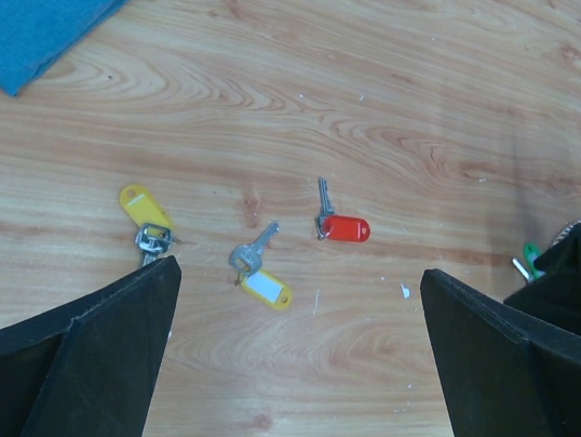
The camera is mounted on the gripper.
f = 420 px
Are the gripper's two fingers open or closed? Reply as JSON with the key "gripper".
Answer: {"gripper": "open"}
Estimate, in the real 3D scene, the distance from the wooden table seen at (x=433, y=85) to the spot at pixel (x=258, y=301). (Unit: millimeters)
Answer: 294
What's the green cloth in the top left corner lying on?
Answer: The cloth in that corner is blue, not green, and it's lying on a wood-grain surface.
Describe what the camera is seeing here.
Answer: A wood-grain surface with several keys on coloured tags scattered on it, a piece of cloth in the top left corner, some partly hidden items at the right edge, and dark gripper fingers at the bottom.
